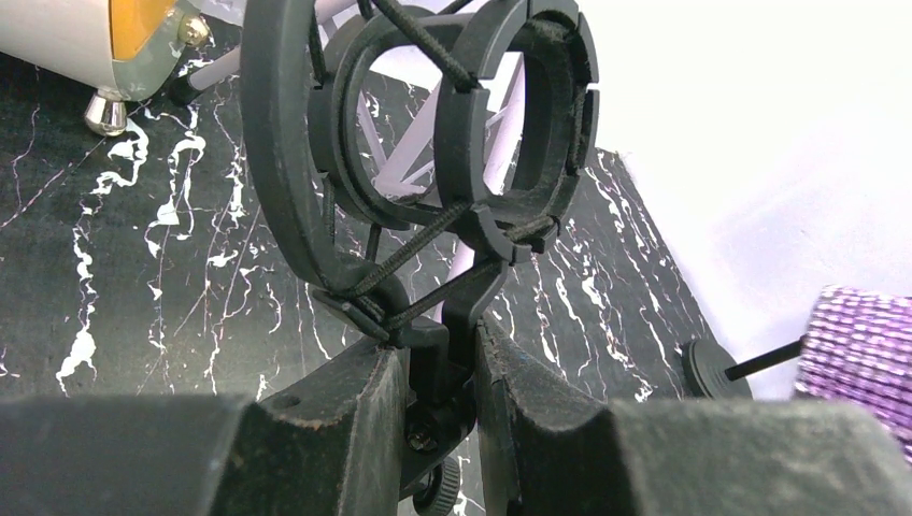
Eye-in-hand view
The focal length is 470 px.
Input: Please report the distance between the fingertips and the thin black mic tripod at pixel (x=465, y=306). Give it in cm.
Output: 2.5cm
